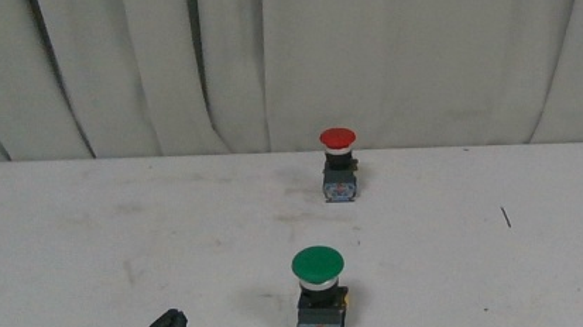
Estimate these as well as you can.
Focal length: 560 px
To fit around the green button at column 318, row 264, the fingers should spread 3.8 centimeters.
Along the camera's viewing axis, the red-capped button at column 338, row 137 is 59.0 centimeters out.
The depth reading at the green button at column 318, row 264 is 41.7 centimeters.
